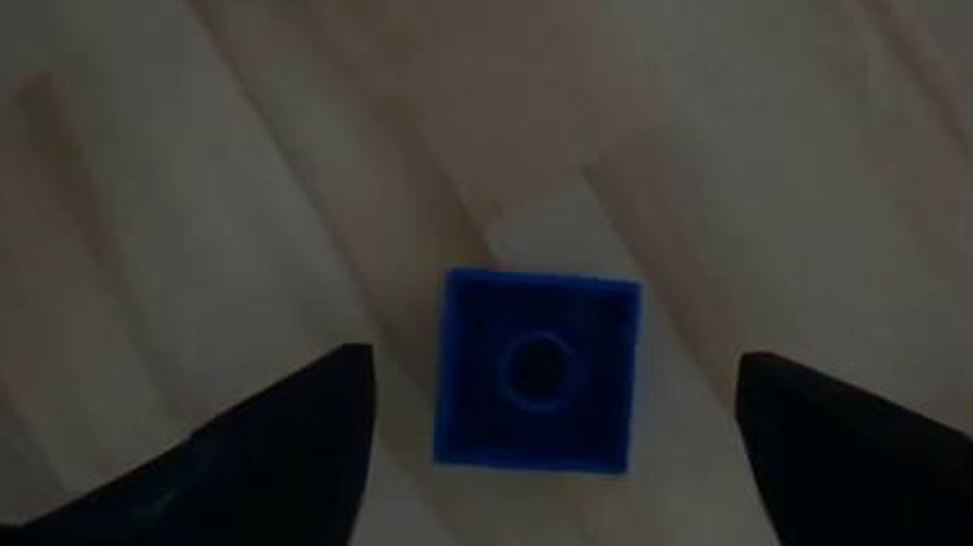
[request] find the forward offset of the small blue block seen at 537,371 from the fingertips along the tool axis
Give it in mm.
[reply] 12 mm.
